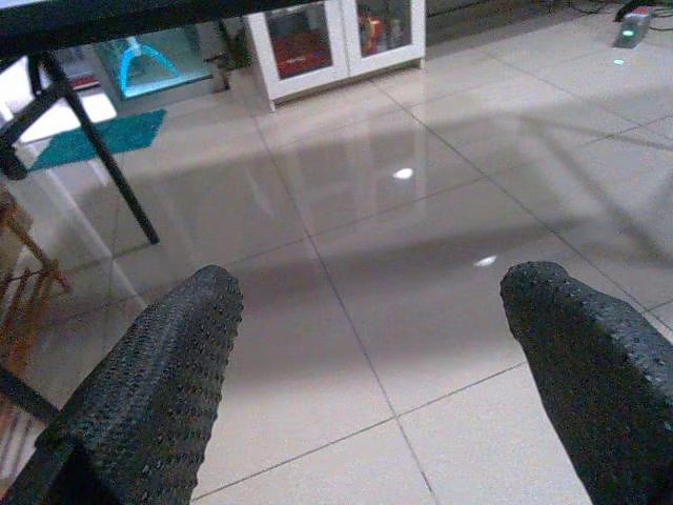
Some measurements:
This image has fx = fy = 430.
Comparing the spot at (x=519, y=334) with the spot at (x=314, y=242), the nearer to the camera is the spot at (x=519, y=334).
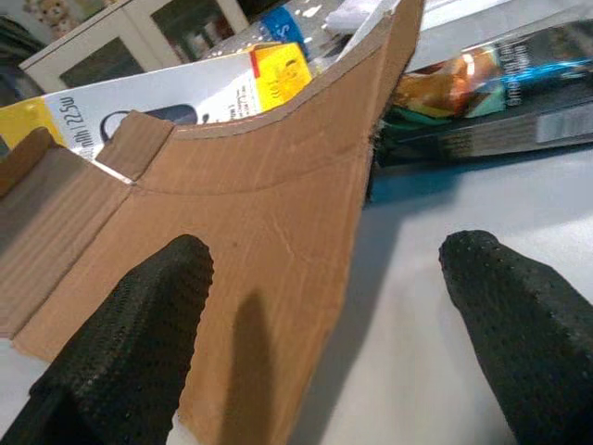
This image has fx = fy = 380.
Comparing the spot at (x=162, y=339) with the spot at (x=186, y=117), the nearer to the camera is the spot at (x=162, y=339).
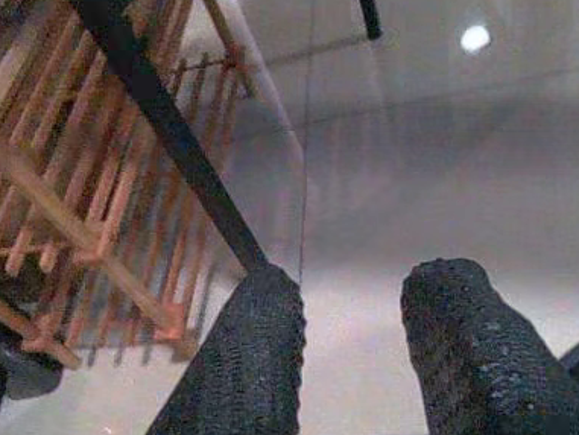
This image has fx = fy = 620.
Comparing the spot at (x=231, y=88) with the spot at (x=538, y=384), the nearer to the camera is the spot at (x=538, y=384).
